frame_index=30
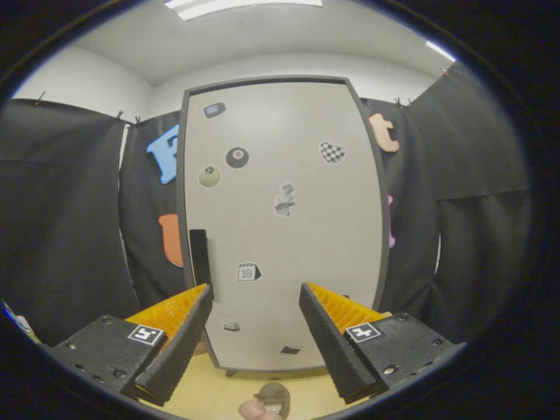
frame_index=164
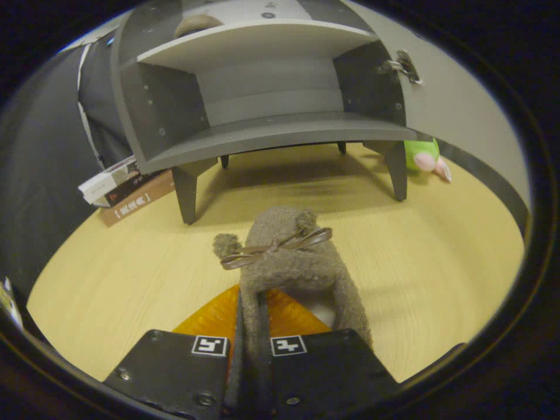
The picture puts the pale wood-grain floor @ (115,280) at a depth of 6.5 inches.
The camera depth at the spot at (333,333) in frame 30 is 2.9 inches.
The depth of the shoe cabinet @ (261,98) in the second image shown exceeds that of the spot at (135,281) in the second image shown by 8.4 inches.
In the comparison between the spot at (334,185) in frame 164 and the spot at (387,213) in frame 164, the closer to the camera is the spot at (387,213) in frame 164.
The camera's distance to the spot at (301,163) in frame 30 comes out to 13.5 inches.
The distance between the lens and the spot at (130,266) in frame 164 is 7.6 inches.
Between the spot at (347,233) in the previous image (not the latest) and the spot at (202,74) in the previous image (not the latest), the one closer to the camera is the spot at (347,233) in the previous image (not the latest).
